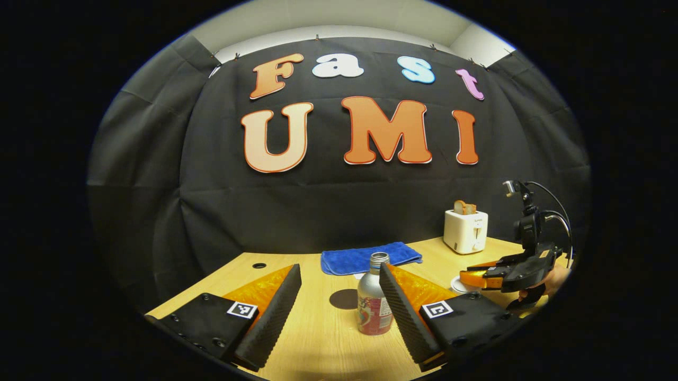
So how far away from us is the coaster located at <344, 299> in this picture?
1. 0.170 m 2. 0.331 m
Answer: 2
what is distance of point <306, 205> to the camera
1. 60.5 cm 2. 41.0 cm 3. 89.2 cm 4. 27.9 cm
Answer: 1
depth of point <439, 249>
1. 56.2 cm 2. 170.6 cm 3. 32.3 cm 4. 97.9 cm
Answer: 1
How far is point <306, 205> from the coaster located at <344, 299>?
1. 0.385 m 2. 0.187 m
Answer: 1
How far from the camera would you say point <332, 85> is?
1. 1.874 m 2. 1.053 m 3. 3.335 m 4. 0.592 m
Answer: 4
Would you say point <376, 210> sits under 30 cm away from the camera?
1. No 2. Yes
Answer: 1
